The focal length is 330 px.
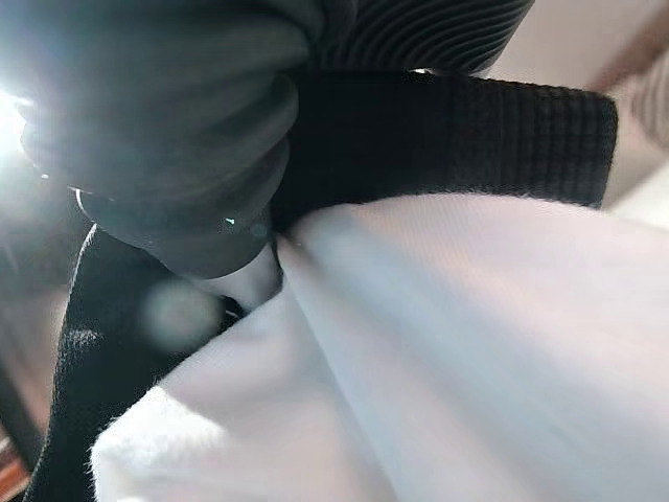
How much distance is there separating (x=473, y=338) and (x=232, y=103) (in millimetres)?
90

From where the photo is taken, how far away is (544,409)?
87 mm

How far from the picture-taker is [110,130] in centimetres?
7.5

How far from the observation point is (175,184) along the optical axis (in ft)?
0.273

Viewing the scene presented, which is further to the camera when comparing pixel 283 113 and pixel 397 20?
pixel 397 20

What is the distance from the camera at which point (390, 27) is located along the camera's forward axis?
131mm

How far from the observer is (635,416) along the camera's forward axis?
0.080 metres

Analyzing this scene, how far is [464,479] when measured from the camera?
0.083m

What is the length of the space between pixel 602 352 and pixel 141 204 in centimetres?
12.9

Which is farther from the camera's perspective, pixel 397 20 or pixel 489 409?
pixel 397 20

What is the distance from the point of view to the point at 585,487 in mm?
79

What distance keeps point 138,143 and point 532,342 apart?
4.47 inches

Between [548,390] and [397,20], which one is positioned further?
[397,20]

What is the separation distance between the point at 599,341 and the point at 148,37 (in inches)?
5.13

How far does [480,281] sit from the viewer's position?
0.324 feet

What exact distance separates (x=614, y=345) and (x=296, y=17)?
4.70 inches

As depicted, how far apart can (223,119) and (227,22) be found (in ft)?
0.064

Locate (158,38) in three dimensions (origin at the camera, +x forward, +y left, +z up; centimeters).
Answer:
(6.5, 3.2, 4.5)

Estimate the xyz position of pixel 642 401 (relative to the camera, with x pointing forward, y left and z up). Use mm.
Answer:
(81, -80, -33)

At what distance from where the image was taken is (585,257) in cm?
10.1

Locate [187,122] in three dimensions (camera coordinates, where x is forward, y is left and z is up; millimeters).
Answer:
(77, 31, 34)
